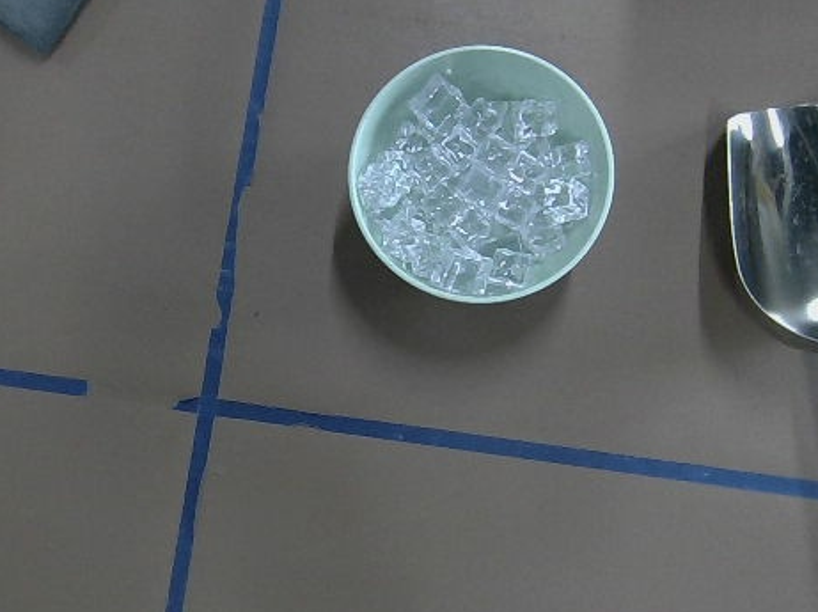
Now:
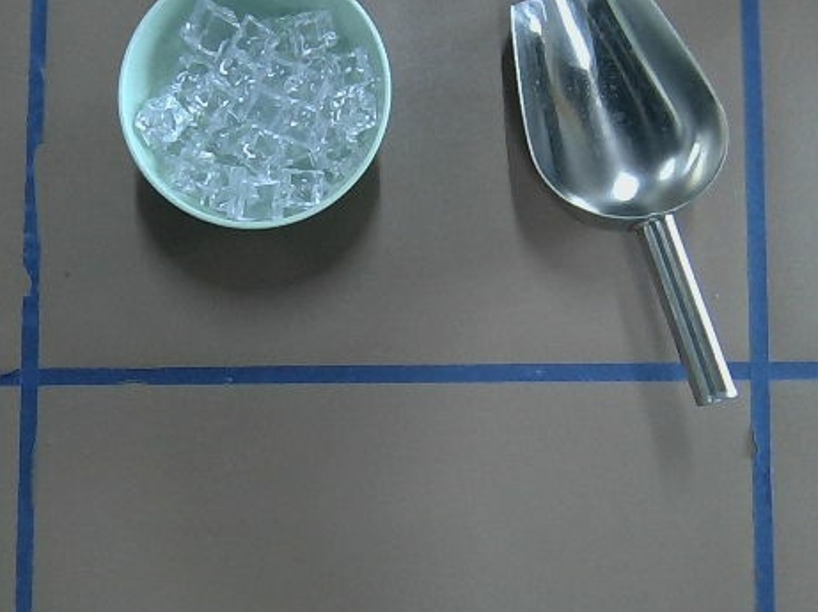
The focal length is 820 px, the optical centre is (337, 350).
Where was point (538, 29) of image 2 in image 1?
[750, 143]
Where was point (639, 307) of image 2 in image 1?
[812, 425]
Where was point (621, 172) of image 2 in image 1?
[815, 292]
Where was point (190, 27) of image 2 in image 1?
[418, 100]
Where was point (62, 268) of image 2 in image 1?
[253, 307]
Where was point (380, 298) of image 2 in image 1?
[557, 380]
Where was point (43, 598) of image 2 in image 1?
out of view
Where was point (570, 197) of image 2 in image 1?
[770, 313]
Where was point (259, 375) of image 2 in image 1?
[429, 437]
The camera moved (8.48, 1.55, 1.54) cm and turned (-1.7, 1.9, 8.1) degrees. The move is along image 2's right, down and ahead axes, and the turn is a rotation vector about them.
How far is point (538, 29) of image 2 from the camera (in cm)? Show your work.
In image 1: (750, 143)
Lens distortion: small
Without the rotation = (750, 143) rotated by (1.7, -1.9, -8.1) degrees = (686, 66)
Parallax in x = 686 - 538 = 148 px
Pixels from centre = 686 - 337 = 349 px
Depth = (focal length * move right - pixels from centre * move ahead) / parallax = (820 * 8.48 - 349 * 1.54) / 148 = (6953.6 - 537.46) / 148 = 6416.14 / 148 = 43.4 cm
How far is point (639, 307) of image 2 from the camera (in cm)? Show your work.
In image 1: (812, 425)
Lens distortion: small
Without the rotation = (812, 425) rotated by (1.7, -1.9, -8.1) degrees = (780, 335)
Parallax in x = 780 - 639 = 141 px
Pixels from centre = 780 - 337 = 443 px
Depth = (focal length * move right - pixels from centre * move ahead) / parallax = (820 * 8.48 - 443 * 1.54) / 141 = (6953.6 - 682.22) / 141 = 6271.38 / 141 = 44.5 cm
